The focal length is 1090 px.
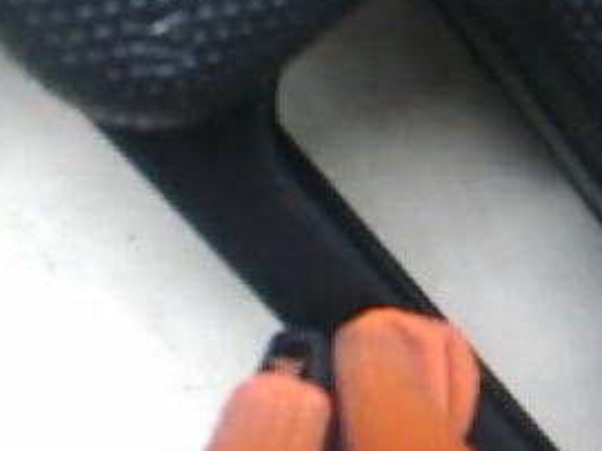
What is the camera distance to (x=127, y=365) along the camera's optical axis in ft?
0.498

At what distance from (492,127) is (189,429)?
0.059m

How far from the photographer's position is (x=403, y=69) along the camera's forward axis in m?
0.142

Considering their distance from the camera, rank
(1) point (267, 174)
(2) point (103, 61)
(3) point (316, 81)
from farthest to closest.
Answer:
1. (3) point (316, 81)
2. (1) point (267, 174)
3. (2) point (103, 61)

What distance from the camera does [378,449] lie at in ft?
0.300

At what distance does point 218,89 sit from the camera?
0.284 ft

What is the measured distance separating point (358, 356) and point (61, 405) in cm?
6.0

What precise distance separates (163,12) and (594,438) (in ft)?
0.364

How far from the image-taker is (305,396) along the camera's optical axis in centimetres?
9.9

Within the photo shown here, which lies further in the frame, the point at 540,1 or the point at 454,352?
the point at 454,352

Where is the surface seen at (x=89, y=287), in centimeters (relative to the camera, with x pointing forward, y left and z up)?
(14.6, 2.8, -0.8)

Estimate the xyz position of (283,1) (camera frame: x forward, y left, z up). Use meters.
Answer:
(0.084, 0.001, 0.017)

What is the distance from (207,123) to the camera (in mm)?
102

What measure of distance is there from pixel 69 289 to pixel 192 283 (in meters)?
0.016

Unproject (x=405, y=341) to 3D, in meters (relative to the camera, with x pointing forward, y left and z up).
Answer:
(0.113, -0.011, -0.012)

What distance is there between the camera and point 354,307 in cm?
11.4

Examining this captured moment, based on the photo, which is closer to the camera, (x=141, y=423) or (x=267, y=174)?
(x=267, y=174)

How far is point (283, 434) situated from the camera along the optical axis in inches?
3.68

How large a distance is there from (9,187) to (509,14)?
0.240ft

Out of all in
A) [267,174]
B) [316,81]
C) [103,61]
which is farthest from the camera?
[316,81]

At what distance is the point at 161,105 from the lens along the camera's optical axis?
0.282 ft

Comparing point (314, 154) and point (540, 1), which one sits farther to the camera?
point (314, 154)
